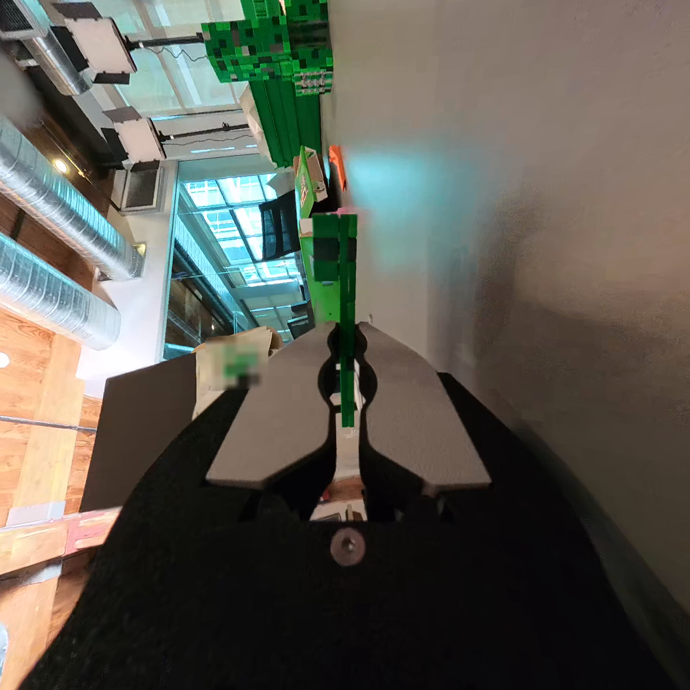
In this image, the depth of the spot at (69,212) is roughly 95.0 inches.
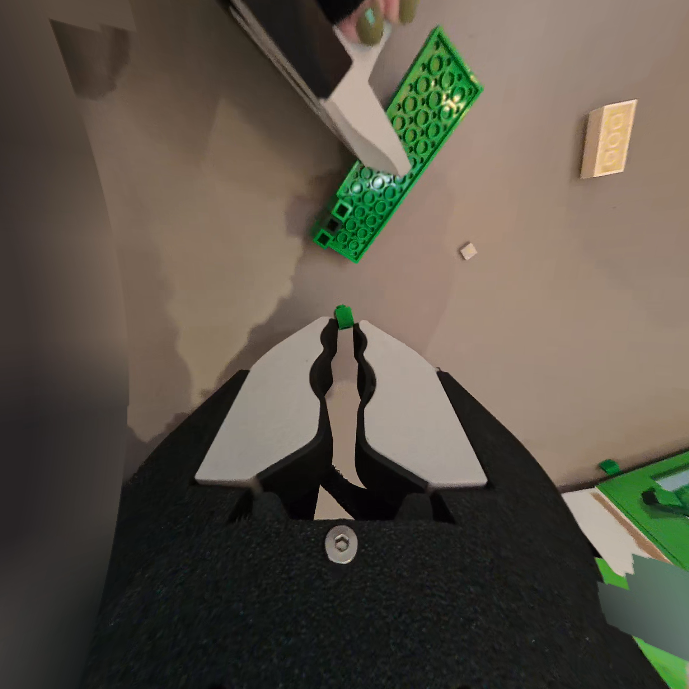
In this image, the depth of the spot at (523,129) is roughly 6.2 inches.
